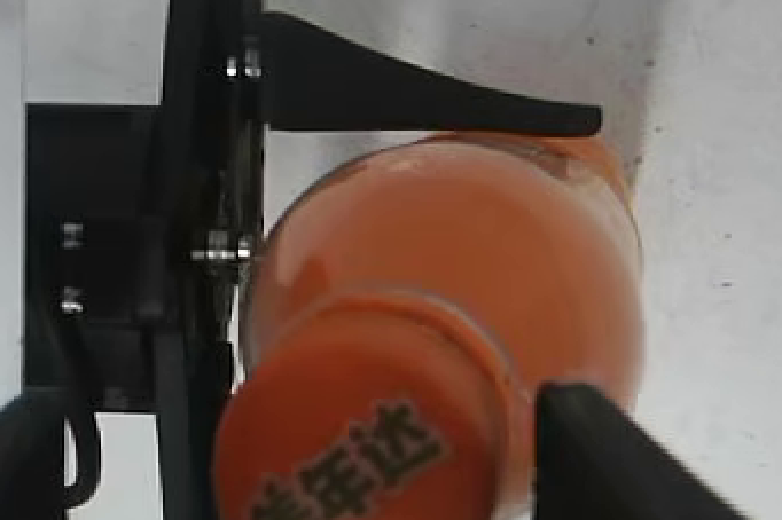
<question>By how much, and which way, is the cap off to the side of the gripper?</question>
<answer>Right 0.2 inches</answer>
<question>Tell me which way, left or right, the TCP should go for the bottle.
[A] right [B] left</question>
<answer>[A]</answer>
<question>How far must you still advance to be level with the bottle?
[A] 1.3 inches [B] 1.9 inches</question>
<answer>[A]</answer>
